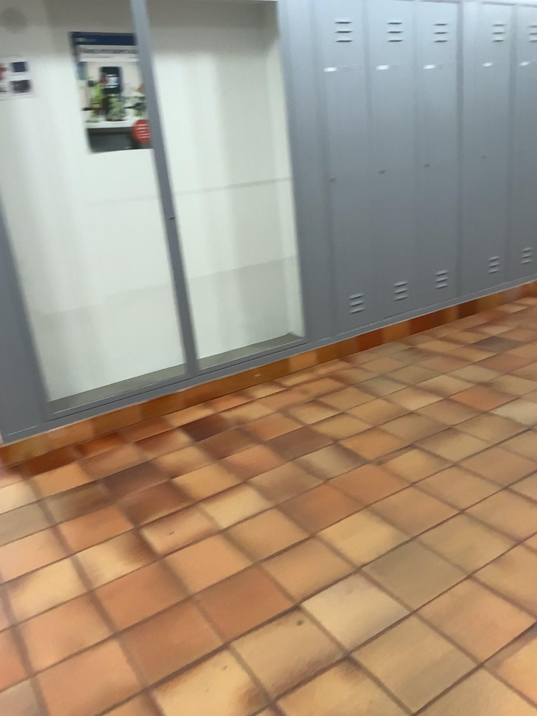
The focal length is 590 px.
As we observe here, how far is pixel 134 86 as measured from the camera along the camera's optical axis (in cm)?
330

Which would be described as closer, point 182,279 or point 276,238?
point 182,279

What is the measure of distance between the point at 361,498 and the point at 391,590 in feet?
1.72

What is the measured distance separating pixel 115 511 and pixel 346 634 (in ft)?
3.79

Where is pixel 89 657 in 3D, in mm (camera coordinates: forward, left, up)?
(1738, 521, -900)

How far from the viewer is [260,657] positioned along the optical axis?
66.2 inches

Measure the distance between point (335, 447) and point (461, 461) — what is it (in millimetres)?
566

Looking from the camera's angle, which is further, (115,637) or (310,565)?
(310,565)

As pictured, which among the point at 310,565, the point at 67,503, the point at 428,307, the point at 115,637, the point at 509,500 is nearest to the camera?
the point at 115,637

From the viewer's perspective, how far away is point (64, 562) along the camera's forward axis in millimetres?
2188

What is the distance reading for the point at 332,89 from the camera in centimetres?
358

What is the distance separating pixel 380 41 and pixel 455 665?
3408mm

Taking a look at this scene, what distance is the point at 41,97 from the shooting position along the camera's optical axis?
3055mm

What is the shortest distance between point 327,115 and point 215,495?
7.84ft

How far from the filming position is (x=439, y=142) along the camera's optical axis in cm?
415

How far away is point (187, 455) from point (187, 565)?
2.67 ft

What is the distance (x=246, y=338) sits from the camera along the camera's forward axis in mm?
4004

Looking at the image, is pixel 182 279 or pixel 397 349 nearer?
pixel 182 279

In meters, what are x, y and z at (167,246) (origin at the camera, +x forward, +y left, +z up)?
(3.58, 0.60, 0.63)

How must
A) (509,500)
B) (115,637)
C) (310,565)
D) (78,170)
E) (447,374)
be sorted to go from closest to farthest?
(115,637)
(310,565)
(509,500)
(78,170)
(447,374)

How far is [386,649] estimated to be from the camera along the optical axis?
1665mm

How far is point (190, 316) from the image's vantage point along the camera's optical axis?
3684 millimetres

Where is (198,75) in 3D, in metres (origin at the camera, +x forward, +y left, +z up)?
(3.49, 0.40, 1.61)
